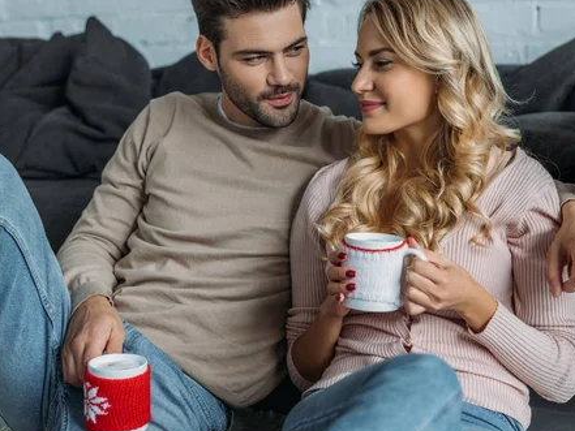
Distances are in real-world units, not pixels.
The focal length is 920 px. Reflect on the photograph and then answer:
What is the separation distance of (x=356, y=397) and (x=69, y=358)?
47 centimetres

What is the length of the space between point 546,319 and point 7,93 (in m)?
1.91

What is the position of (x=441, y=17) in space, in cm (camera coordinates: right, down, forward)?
(23, -29, 134)

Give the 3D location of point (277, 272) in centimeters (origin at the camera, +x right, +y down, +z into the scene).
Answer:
(-2, 10, 152)

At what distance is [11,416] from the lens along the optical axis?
1.42 meters

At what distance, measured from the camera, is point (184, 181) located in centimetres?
158

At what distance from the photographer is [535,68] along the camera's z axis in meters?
2.05

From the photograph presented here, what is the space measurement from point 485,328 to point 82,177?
152 centimetres

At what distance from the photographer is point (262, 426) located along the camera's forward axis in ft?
5.90

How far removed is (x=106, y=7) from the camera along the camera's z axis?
2985mm

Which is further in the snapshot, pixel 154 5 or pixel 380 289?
pixel 154 5

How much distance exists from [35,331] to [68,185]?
102 cm

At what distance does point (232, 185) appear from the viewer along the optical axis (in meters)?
1.56

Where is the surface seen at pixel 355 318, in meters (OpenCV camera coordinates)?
(0.10, 0.15, 1.37)

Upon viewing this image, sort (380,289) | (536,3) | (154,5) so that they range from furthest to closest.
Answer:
1. (154,5)
2. (536,3)
3. (380,289)

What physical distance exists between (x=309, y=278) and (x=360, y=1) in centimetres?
137

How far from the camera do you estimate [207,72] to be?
8.16ft

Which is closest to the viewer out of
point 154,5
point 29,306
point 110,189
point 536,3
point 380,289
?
point 380,289

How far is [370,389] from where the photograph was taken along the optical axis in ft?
3.57

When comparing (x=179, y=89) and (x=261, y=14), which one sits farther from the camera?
(x=179, y=89)

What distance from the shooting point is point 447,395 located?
3.56ft

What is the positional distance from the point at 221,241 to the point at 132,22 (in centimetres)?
161

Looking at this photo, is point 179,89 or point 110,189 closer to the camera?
point 110,189
